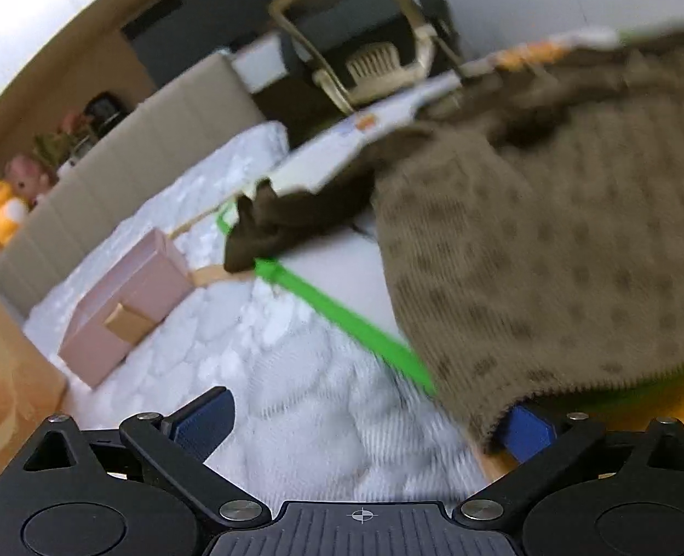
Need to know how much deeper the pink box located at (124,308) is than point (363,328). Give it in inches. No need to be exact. ~7 inches
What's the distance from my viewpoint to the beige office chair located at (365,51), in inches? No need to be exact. ~50 inches
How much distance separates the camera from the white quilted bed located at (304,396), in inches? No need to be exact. ~9 inches
